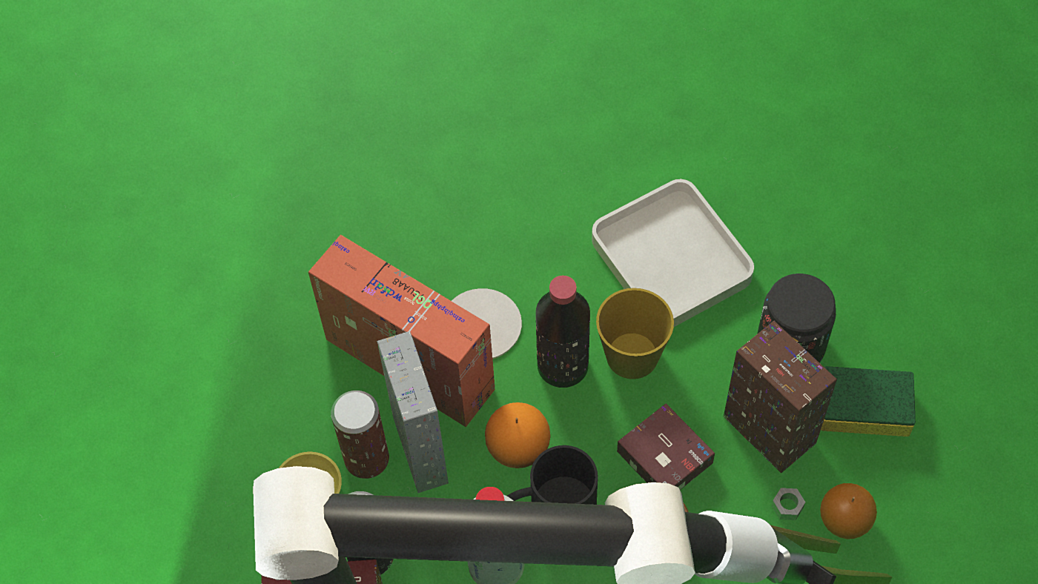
| estimated depth of point <609, 105> | 2.18 metres |
| real distance the bottle near <563, 334> to the tray near <674, 249> | 0.27 metres |
| the sponge near <871, 402> camera depth | 1.91 metres |
| camera-to-bottle near <563, 334> distance | 1.86 metres |
| camera depth of the tray near <674, 249> | 2.06 metres |
| point <436, 158> depth from viewpoint | 2.14 metres |
